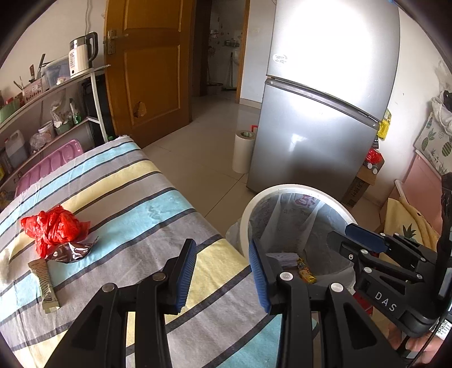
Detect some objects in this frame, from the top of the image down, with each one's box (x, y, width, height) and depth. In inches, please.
1. white cylindrical container: [232, 130, 23, 44]; 37.3 in
2. cardboard box: [341, 166, 37, 42]; 30.2 in
3. white trash bin: [236, 184, 120, 107]; 14.7 in
4. brown snack wrapper: [297, 257, 20, 27]; 13.4 in

